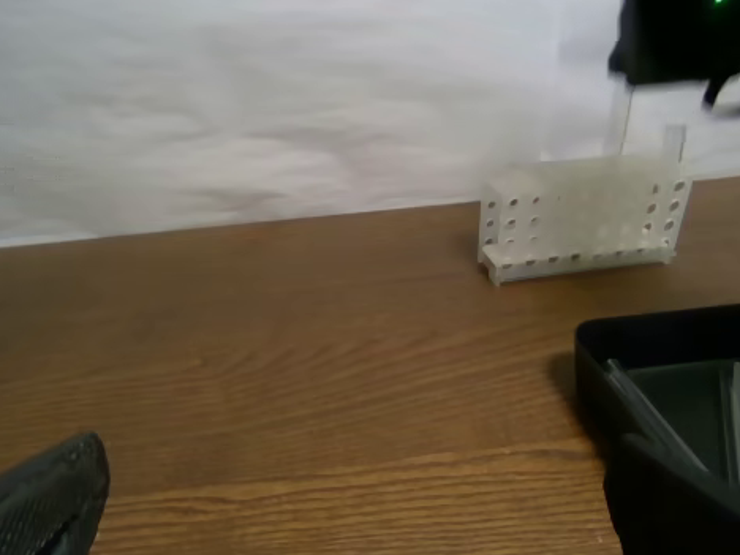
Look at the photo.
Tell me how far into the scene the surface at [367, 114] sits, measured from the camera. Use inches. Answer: Roughly 22.9 in from the viewpoint.
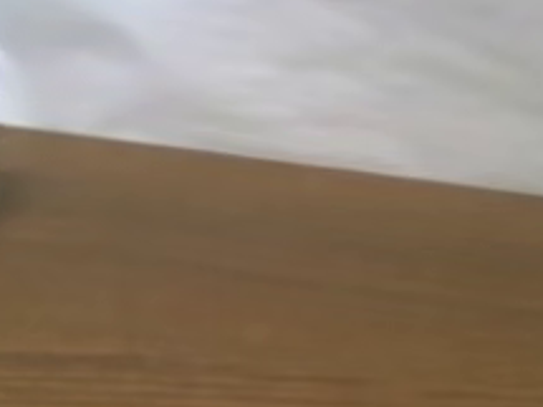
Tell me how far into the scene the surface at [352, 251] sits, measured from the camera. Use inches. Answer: Roughly 20.5 in from the viewpoint.
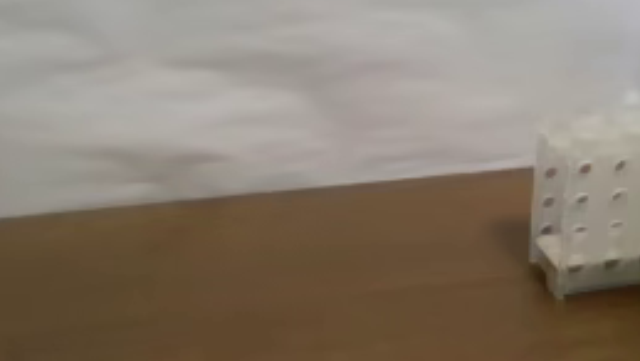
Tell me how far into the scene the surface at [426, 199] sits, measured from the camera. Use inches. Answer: Roughly 23.8 in from the viewpoint.
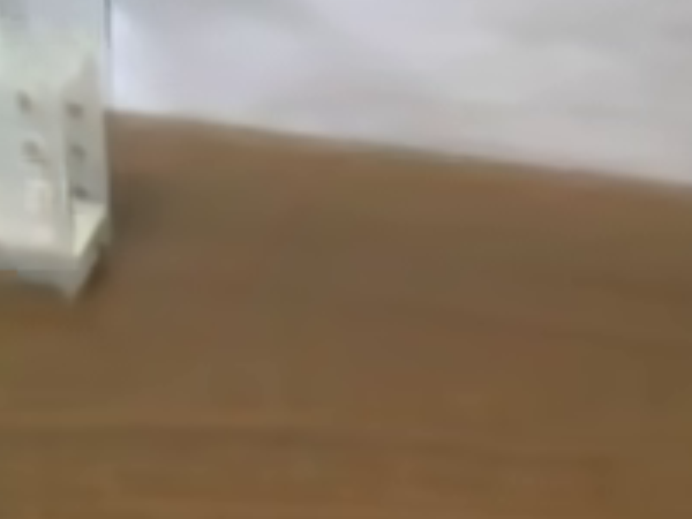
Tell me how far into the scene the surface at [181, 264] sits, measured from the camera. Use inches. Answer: Roughly 20.0 in from the viewpoint.
